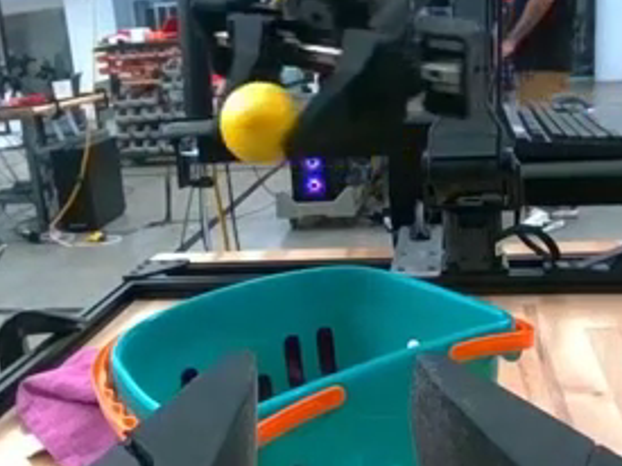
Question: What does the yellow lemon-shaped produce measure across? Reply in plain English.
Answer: I'd put it at 38 mm.

